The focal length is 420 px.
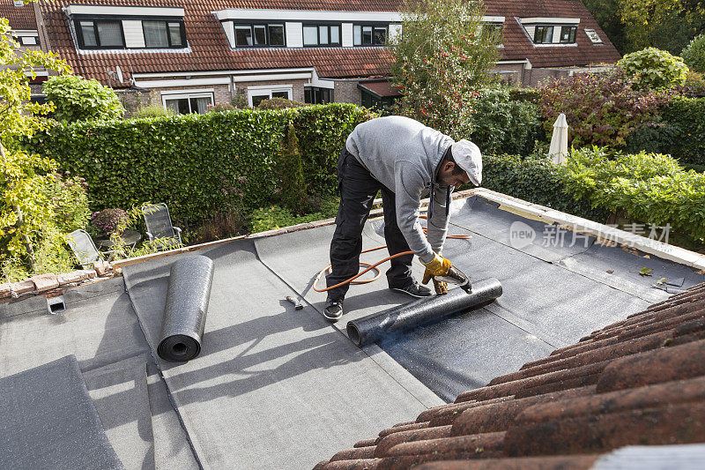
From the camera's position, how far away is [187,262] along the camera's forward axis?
4156 millimetres

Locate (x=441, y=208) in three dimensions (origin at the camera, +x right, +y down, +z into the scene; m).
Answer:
(0.77, -0.23, 3.64)

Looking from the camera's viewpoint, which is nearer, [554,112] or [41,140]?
[41,140]

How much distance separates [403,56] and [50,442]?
11818mm

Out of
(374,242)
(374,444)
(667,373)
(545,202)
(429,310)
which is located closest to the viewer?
(667,373)

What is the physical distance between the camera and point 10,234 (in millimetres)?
4918

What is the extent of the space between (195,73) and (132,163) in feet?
27.1

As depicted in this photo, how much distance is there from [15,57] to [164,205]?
271cm

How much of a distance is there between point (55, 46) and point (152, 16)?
9.21ft

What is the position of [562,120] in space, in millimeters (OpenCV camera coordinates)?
(3612, -1969, 7301)

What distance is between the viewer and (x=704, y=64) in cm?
1582

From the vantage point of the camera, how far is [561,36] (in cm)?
2100

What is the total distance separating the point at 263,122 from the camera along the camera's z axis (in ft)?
24.1

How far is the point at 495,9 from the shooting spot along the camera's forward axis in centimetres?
1972

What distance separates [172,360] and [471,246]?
3.46 metres

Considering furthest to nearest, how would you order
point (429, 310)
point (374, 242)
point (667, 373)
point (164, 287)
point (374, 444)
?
point (374, 242) > point (164, 287) > point (429, 310) > point (374, 444) > point (667, 373)

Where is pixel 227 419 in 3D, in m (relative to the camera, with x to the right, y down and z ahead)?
(-0.76, 1.13, 2.60)

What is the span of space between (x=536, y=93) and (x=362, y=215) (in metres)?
9.67

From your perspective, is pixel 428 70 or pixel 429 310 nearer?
pixel 429 310

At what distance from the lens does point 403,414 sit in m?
2.62

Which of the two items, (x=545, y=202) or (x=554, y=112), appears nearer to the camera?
(x=545, y=202)

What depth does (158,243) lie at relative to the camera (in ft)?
20.7

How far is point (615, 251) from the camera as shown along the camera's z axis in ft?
15.3
